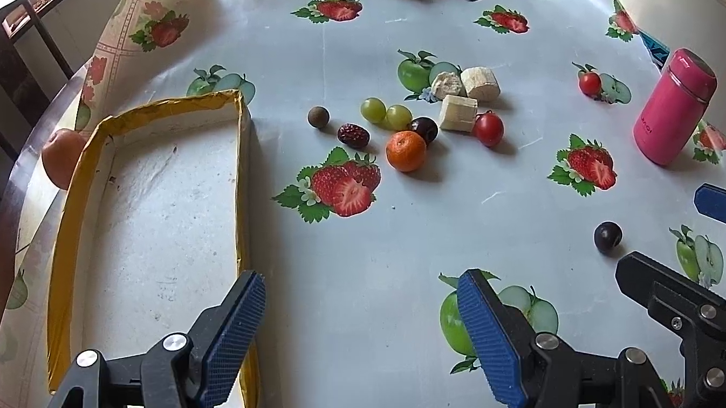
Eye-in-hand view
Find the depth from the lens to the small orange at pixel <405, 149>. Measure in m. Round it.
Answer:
0.28 m or so.
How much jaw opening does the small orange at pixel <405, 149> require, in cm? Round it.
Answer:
Looks like 3 cm.
